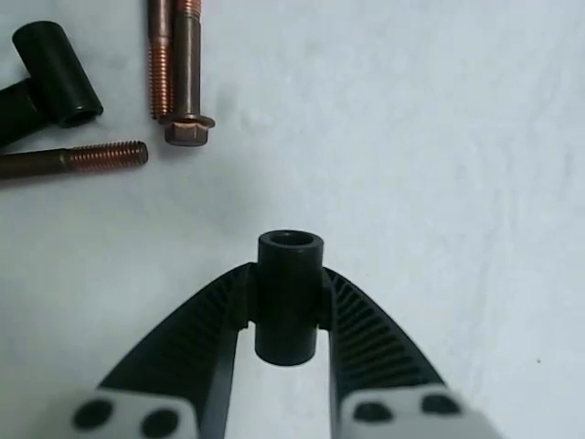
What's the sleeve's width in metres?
0.020
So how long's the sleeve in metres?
0.042
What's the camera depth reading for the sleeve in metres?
0.123
